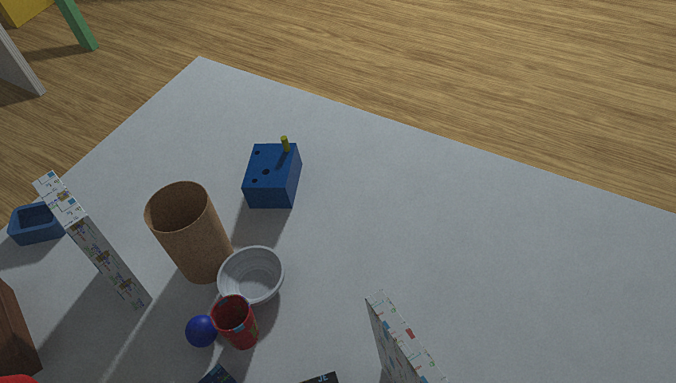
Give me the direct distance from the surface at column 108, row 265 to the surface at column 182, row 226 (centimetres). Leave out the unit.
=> 12
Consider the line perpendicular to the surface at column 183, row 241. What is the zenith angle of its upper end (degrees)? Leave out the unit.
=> 89
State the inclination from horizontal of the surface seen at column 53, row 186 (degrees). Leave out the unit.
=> 0
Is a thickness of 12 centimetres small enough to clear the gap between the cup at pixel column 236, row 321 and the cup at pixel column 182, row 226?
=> no
